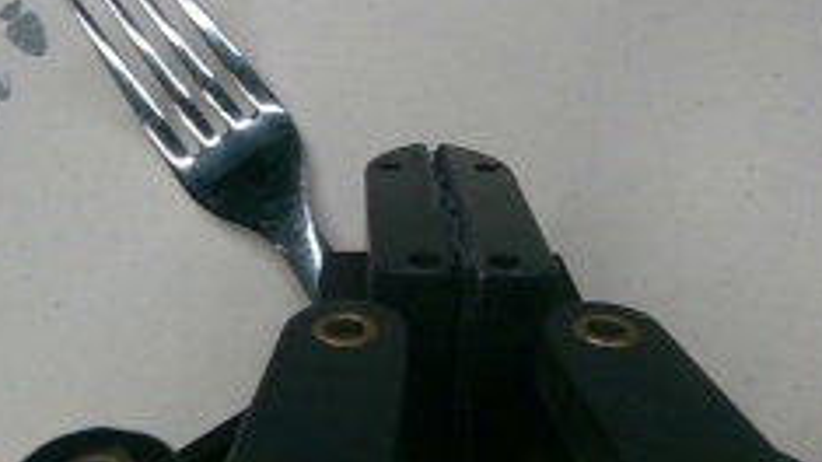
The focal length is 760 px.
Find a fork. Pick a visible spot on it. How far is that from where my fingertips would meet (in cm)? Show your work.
Where the fingertips would meet: pixel (448, 255), depth ≈ 11.2 cm
Fork: pixel (239, 169), depth ≈ 14.4 cm
Forward = object depth − fingertip depth = 14.4 − 11.2 = 3.2 cm
Right of the fingertips ≈ -3.7 cm
Down from the fingertips ≈ -1.6 cm
Straight-line distance = √(forward² + right² + down²) = √(3.2² + (-3.7)² + (-1.6)²) = 5.1 cm
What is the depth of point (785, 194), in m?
0.123
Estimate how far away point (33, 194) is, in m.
0.152
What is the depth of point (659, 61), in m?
0.137
